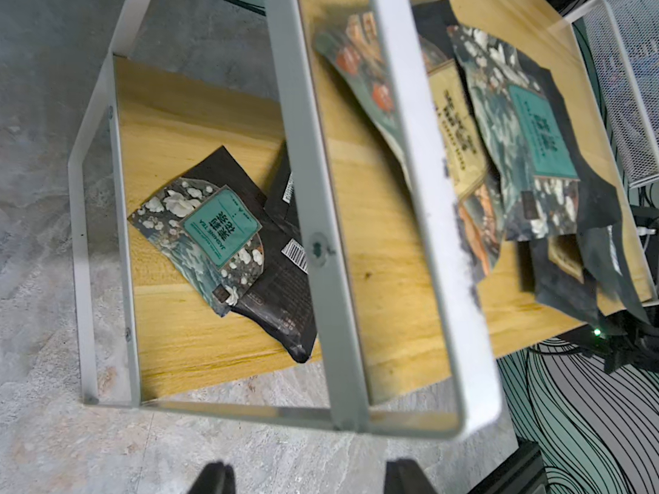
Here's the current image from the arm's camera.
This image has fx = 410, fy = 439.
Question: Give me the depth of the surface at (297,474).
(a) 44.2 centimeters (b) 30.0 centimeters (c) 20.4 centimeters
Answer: (a)

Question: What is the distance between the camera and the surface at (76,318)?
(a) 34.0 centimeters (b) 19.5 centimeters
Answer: (a)

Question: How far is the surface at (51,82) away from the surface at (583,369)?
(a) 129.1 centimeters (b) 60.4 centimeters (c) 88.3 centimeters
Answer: (c)

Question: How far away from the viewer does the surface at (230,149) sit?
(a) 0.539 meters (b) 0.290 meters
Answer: (b)

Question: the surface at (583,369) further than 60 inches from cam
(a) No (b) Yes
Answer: (a)

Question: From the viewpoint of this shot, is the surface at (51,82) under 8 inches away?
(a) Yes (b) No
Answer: (b)

